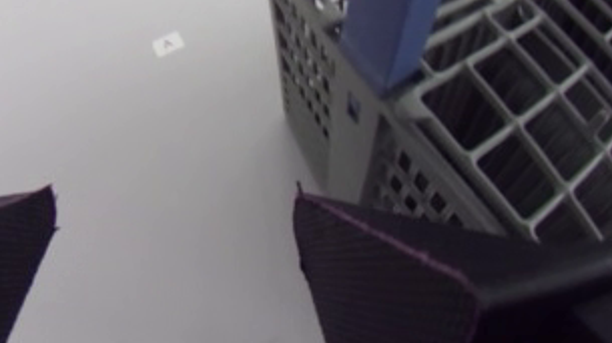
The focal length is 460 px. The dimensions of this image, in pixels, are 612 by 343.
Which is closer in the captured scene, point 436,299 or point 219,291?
point 436,299

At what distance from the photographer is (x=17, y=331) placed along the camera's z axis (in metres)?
0.18

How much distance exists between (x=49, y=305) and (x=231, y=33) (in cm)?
19.1

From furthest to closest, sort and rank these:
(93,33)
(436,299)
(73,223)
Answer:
(93,33)
(73,223)
(436,299)

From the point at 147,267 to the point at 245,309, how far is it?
51mm

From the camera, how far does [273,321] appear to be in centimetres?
19.4

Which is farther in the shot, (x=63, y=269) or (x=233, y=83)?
(x=233, y=83)

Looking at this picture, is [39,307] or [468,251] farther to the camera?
[39,307]

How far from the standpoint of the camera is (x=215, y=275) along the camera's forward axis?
20.3 cm

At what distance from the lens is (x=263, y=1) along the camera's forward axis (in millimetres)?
281

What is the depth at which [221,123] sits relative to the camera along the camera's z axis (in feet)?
0.79

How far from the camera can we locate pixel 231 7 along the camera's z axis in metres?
0.28

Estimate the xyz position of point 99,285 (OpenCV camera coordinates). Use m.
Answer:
(-0.095, 0.059, 0.199)

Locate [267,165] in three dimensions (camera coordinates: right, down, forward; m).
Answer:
(-0.019, -0.003, 0.229)

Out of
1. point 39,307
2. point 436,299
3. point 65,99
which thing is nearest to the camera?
point 436,299

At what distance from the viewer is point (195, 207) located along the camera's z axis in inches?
8.58

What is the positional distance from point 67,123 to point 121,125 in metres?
0.04

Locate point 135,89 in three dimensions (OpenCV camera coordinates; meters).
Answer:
(-0.100, -0.047, 0.251)

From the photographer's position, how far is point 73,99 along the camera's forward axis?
0.25 meters

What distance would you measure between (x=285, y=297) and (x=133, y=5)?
0.22m

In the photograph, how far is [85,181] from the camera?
223 mm
